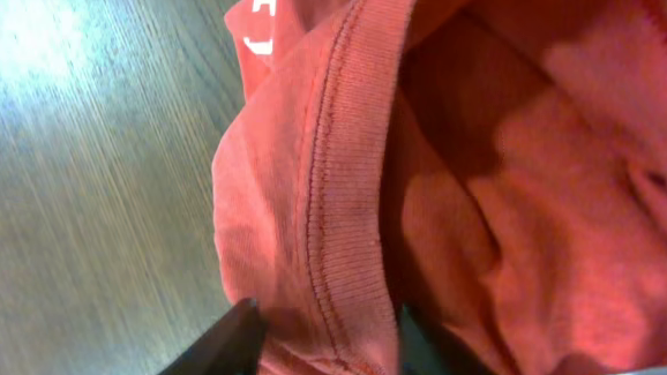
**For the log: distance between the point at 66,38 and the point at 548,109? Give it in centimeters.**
23.2 cm

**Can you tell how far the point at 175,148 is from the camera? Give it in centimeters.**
18.9 cm

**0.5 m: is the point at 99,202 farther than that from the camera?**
no

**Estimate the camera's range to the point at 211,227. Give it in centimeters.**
18.8 cm

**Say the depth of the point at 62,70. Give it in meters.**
0.196 m

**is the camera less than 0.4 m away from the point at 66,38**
yes

